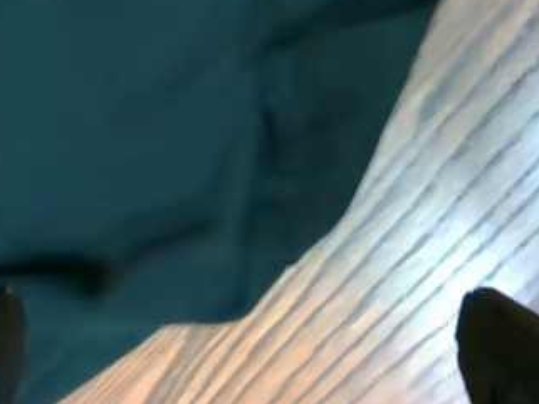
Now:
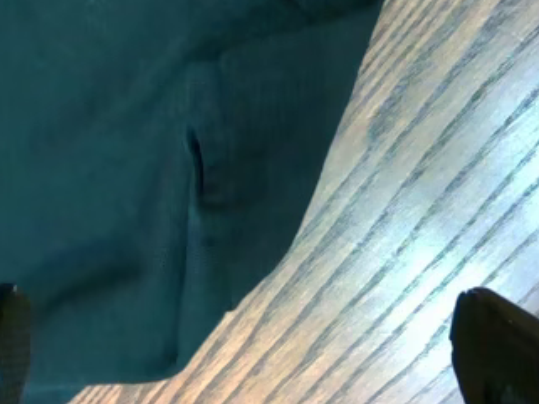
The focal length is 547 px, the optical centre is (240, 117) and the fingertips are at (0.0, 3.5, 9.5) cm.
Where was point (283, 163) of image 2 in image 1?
[343, 139]
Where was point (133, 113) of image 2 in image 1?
[215, 91]
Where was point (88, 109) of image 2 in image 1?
[176, 87]
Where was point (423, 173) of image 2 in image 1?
[466, 151]
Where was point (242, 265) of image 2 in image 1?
[303, 226]
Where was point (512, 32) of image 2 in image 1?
out of view
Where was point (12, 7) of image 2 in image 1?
out of view
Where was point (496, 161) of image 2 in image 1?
[531, 142]
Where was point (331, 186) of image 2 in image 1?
[384, 161]
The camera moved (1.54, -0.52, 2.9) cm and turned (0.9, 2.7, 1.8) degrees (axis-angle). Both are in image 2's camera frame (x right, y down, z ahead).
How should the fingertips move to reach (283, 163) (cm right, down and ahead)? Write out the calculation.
Match in image 1: (343, 139)
Lens distortion: small
Corrected for the turn = (343, 139) rotated by (-0.9, -2.7, -1.8) degrees = (317, 145)
Parallax in x = 317 - 283 = 34 px
Pixels from centre = 317 - 240 = 77 px
Depth = (focal length * move right - pixels from centre * move ahead) / parallax = (547 * 1.54 - 77 * 2.9) / 34 = (842.38 - 223.3) / 34 = 619.08 / 34 = 18.2 cm
Right of the camera = (x - centre x) * depth / focal length = (283 - 240) * 18.2 / 547 = 1.4 cm
Down from the camera = (y - centre y) * depth / focal length = (163 - 117) * 18.2 / 547 = 1.5 cm
From the fingertips = (right, down, depth) - fingertips = (1.4, 1.5, 18.2) - (0.0, 3.5, 9.5) = (1.4, -2.0, 8.7) cm
Would closing now pinch that exact spot? no
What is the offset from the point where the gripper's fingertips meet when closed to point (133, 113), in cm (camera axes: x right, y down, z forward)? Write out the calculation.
Match in image 1: (215, 91)
Lens distortion: small
Corrected for the turn = (215, 91) rotated by (-0.9, -2.7, -1.8) degrees = (188, 101)
Parallax in x = 188 - 133 = 55 px
Pixels from centre = 188 - 240 = -52 px
Depth = (focal length * move right - pixels from centre * move ahead) / parallax = (547 * 1.54 - (-52) * 2.9) / 55 = (842.38 - (-150.8)) / 55 = 993.18 / 55 = 18.1 cm
Right of the camera = (x - centre x) * depth / focal length = (133 - 240) * 18.1 / 547 = -3.5 cm
Down from the camera = (y - centre y) * depth / focal length = (113 - 117) * 18.1 / 547 = -0.1 cm
From the fingertips = (right, down, depth) - fingertips = (-3.5, -0.1, 18.1) - (0.0, 3.5, 9.5) = (-3.5, -3.6, 8.6) cm
Would closing now pinch that exact spot? no
